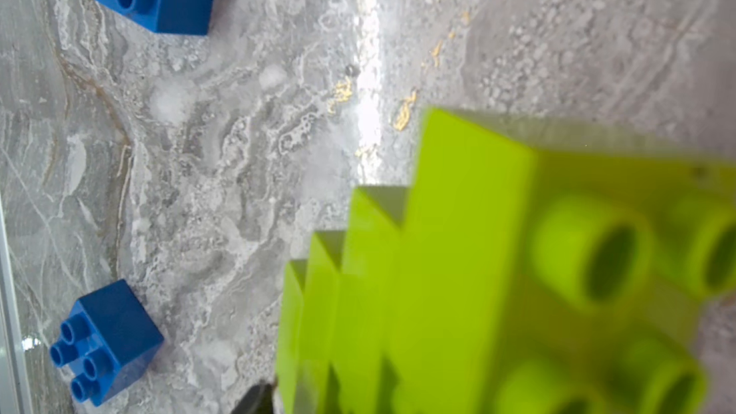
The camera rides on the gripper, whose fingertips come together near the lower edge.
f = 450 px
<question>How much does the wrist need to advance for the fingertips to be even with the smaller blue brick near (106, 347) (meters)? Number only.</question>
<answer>0.059</answer>
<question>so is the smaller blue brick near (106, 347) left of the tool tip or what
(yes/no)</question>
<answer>yes</answer>
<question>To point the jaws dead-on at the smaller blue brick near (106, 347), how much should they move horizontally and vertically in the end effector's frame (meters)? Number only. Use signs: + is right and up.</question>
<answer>-0.106, -0.051</answer>
